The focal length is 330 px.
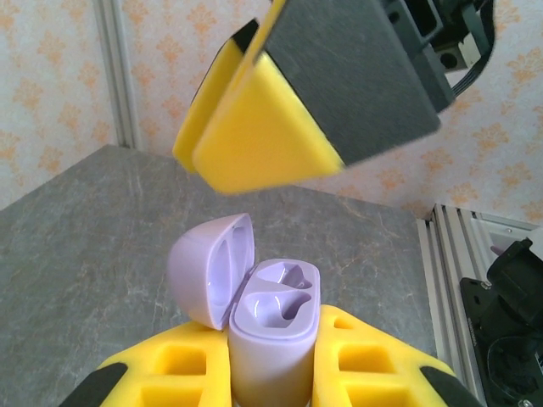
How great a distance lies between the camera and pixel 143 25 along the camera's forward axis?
67.2 centimetres

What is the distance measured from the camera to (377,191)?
723 mm

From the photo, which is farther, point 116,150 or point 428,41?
point 116,150

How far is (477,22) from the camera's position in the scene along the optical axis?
106 millimetres

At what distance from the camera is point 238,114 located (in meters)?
0.084

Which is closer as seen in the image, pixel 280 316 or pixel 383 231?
pixel 280 316

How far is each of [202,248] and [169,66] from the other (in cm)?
72.8

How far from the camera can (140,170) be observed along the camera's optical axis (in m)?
0.700

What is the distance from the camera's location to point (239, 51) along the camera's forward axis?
0.506ft

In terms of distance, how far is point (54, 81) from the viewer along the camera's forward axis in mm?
609

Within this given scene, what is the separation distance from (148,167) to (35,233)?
25.5 centimetres

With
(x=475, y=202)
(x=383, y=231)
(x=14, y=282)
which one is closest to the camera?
(x=14, y=282)

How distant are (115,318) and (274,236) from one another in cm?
26.9

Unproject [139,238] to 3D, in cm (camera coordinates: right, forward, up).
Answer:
(-20.6, 53.6, -5.5)

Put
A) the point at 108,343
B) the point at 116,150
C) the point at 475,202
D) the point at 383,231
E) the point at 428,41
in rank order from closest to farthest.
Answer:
the point at 428,41 < the point at 108,343 < the point at 383,231 < the point at 475,202 < the point at 116,150

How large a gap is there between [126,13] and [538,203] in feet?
2.941

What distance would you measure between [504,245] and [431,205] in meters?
0.151

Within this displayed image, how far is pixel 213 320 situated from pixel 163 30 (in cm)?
73.2

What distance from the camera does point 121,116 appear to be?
0.778 meters

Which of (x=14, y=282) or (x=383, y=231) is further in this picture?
(x=383, y=231)

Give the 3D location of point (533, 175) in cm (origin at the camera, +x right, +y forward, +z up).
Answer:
(49.6, 61.7, 5.3)

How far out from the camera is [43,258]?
48.4 cm

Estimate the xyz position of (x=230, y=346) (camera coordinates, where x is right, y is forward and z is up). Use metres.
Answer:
(-0.008, 0.071, -0.030)
